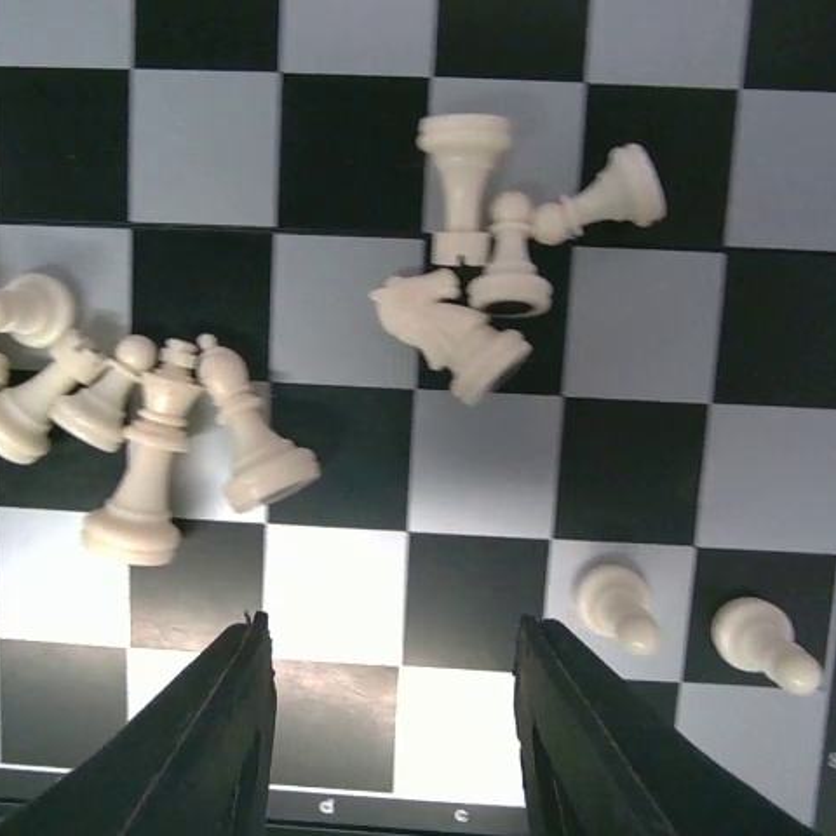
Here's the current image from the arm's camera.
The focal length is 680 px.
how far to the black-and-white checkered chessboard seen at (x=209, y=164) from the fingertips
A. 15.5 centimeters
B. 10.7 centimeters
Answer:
B
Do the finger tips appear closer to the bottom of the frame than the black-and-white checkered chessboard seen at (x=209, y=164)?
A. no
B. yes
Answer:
B
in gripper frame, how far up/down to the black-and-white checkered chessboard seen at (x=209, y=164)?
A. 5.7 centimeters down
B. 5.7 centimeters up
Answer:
B
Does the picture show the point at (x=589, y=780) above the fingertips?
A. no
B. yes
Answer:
A
